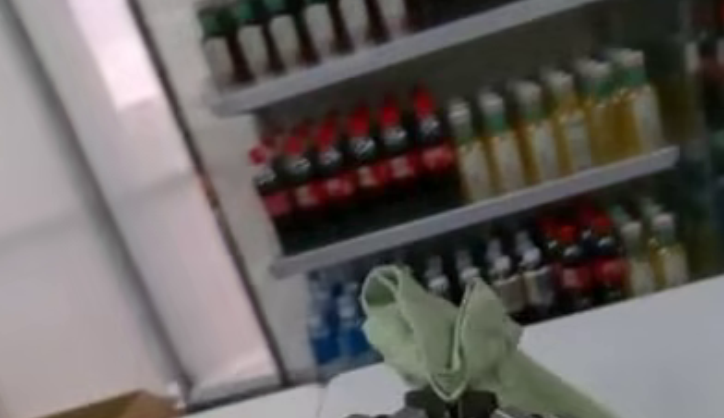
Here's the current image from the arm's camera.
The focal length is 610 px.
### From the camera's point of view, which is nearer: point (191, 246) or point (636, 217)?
point (636, 217)

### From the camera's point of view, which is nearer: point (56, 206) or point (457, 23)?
point (457, 23)

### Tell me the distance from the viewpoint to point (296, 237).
1.33 metres

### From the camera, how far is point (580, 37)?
1.44 metres

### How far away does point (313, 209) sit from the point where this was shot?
1.31 metres

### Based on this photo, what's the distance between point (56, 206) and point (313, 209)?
1.05 metres

